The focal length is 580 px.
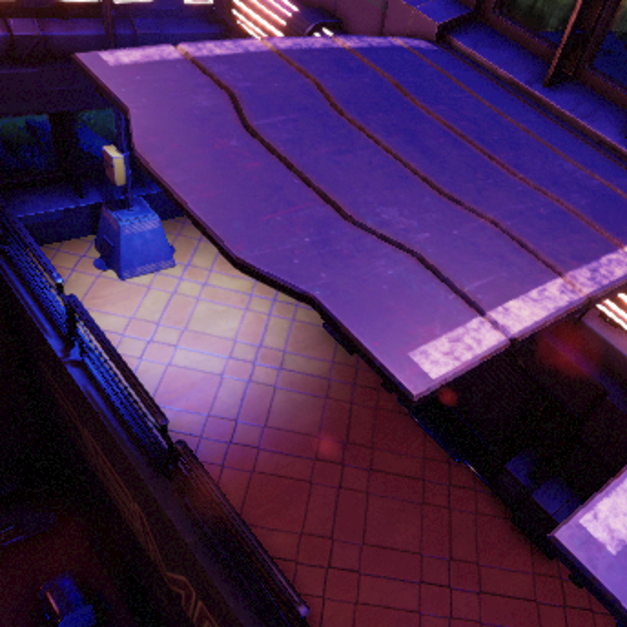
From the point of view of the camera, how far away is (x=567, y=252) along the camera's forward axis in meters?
4.26

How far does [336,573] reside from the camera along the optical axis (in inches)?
298

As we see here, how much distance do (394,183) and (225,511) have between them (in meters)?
4.00

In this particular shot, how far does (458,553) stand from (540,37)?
6776 mm

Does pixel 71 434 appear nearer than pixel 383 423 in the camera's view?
No

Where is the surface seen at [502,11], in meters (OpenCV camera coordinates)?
(2.33, -3.56, 7.54)

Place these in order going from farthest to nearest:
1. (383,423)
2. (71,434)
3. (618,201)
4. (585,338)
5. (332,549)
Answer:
(71,434) > (383,423) > (332,549) > (585,338) > (618,201)

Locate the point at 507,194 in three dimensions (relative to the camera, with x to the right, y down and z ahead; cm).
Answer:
(159, -94, 477)

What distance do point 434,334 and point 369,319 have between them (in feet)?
1.30

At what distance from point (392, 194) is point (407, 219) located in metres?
0.31

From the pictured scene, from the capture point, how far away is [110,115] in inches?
473

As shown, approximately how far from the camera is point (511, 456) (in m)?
8.78

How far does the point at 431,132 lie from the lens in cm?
536

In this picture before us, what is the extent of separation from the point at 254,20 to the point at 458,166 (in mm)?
5841

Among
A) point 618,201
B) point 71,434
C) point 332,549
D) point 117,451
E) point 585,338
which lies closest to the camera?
point 618,201

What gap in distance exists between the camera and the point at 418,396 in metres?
3.07

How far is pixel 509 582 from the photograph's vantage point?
772 centimetres

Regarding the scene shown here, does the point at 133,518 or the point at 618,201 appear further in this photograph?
the point at 133,518

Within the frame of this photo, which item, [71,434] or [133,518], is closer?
[133,518]

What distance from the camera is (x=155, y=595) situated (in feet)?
35.9

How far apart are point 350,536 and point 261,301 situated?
5.17 m

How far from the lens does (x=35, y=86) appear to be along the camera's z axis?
1031cm

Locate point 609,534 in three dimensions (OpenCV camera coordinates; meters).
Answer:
(1.43, 1.06, 2.51)
